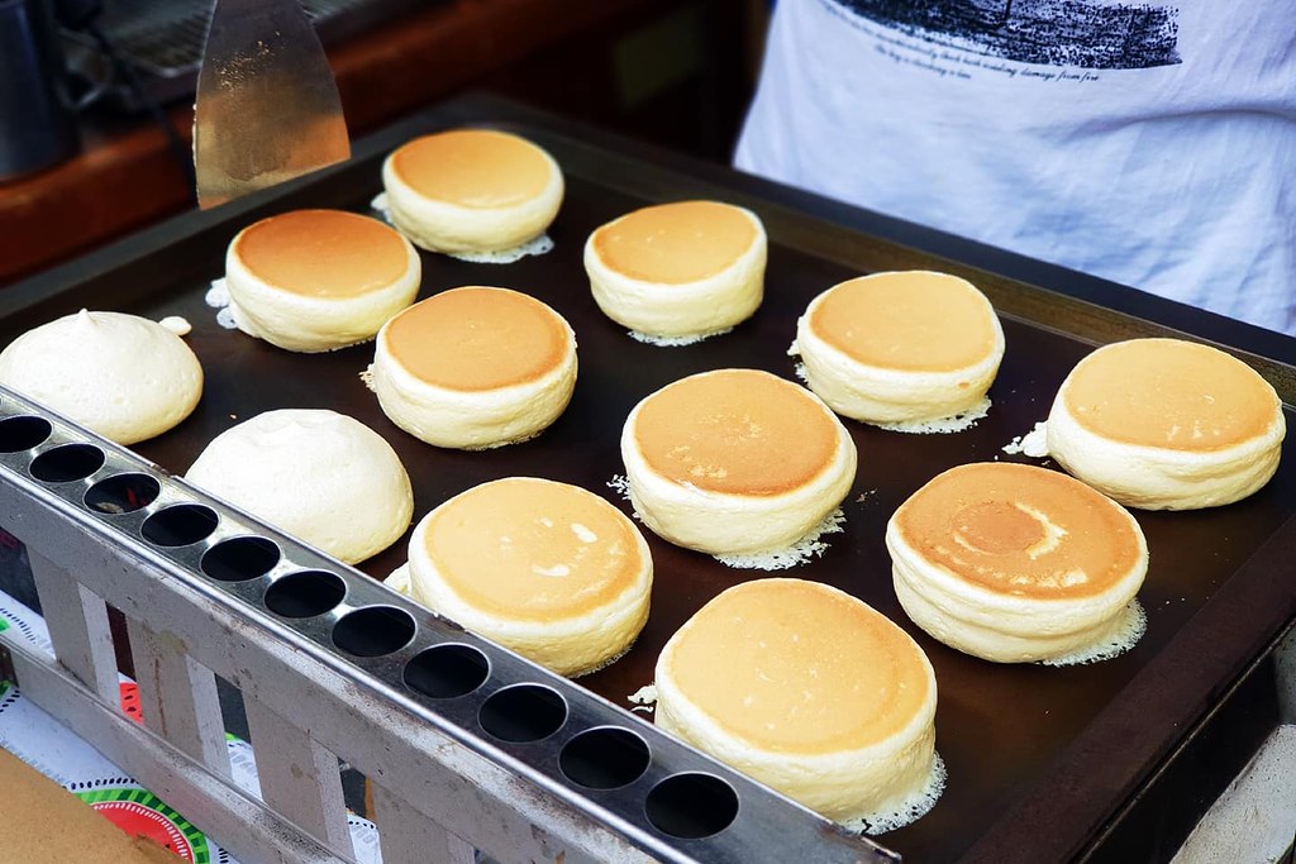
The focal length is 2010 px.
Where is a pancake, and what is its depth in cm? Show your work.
Pixel: (804, 696)
Edge pixels: (677, 634), (933, 760)
Span in pixels = sqrt((933 - 677)^2 + (760 - 634)^2) = 285 px
True span: about 10.8 cm
Distance from the camera = focal length * true span / span in pixels = 2010 * 10.8 / 285 = 76.2 cm
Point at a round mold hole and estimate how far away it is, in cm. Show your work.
Pixel: (691, 806)
Edge pixels: (644, 807), (737, 803)
Span in pixels = sqrt((737 - 644)^2 + (807 - 803)^2) = 93 px
True span: about 3.1 cm
Distance from the camera = focal length * true span / span in pixels = 2010 * 3.1 / 93 = 67.0 cm
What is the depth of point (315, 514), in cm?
89.0
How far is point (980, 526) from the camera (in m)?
0.851
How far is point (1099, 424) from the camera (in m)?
0.922
